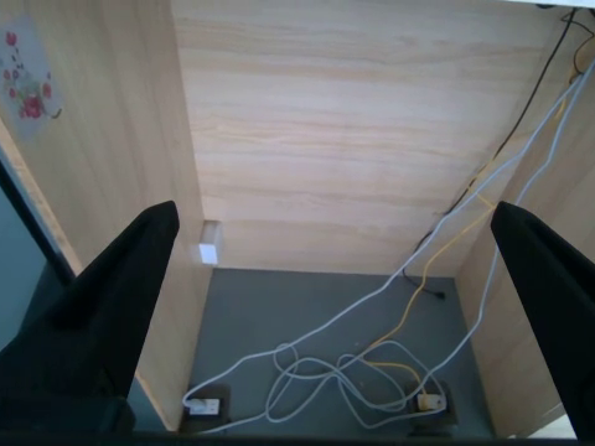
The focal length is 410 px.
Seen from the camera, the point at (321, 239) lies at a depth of one thousand one hundred twenty-two millimetres.
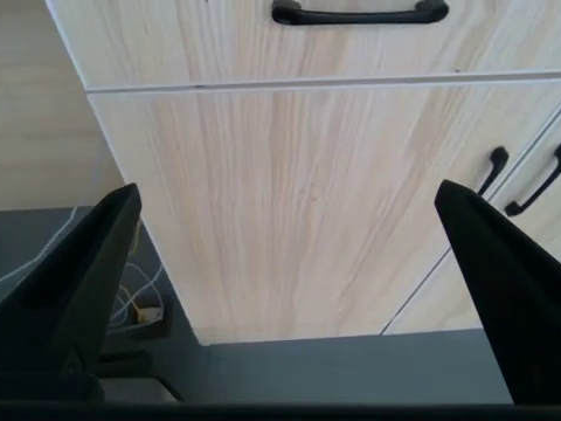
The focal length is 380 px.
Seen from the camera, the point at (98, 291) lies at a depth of eighty-seven millimetres.
